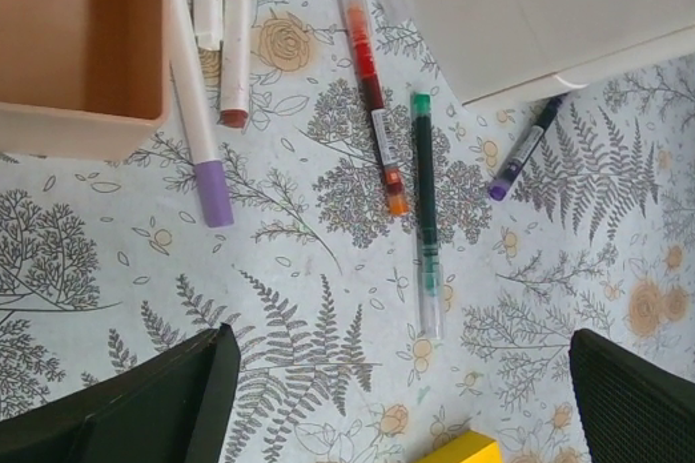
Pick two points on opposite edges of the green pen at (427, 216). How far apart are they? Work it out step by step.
Actual size ≈ 14.2 cm
Opposite edges: (423, 93), (432, 339)
Apparent size = √((432 - 423)² + (339 - 93)²) = 246 px
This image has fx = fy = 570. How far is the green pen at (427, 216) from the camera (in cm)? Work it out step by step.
Distance from the camera = focal length × actual size / apparent size = 570 × 14.2 / 246 = 32.9 cm
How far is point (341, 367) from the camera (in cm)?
31.1
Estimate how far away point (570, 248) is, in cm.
40.5
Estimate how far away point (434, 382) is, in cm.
34.4
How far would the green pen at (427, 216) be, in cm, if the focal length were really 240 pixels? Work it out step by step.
Distance from the camera = focal length × actual size / apparent size = 240 × 14.2 / 246 = 13.9 cm
